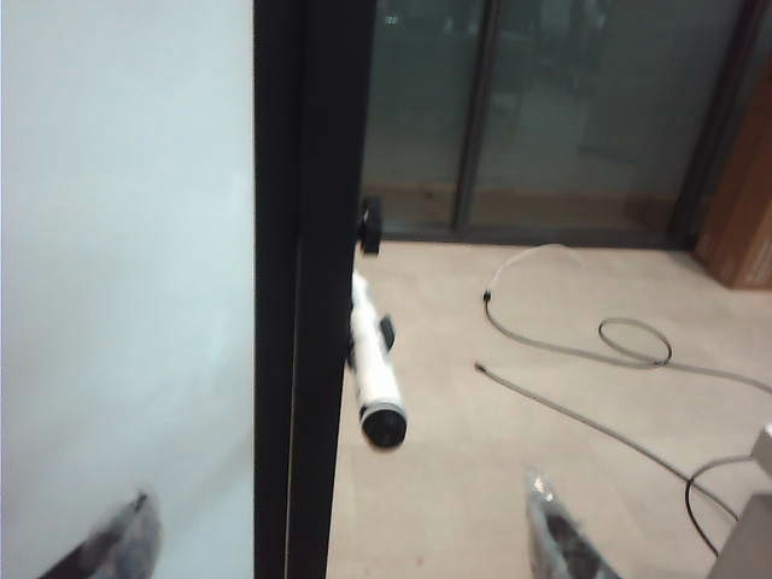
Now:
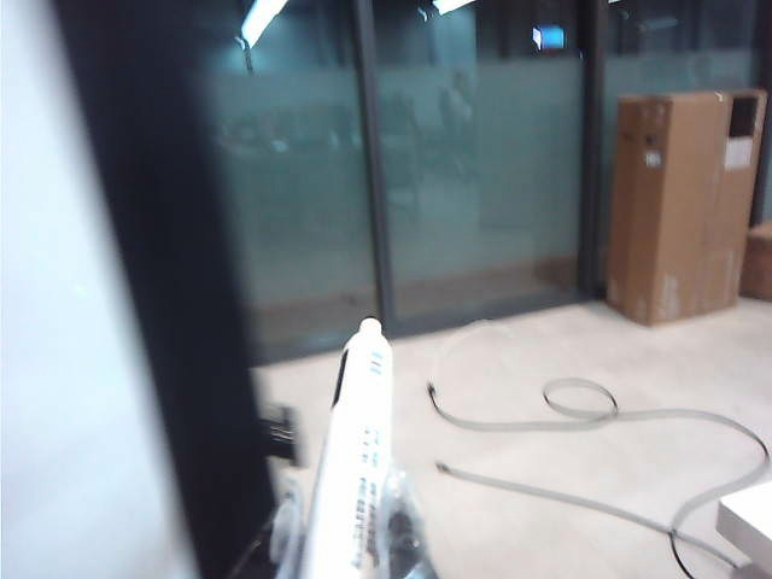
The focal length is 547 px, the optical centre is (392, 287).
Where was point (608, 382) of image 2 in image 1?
[669, 332]
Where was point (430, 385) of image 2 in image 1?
[487, 292]
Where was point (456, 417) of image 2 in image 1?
[505, 327]
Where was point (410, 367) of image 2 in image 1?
[471, 271]
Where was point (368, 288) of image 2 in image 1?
[448, 187]
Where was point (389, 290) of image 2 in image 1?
[469, 192]
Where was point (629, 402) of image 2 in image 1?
[684, 355]
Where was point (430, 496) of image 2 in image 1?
[462, 389]
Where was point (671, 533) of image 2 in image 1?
[689, 481]
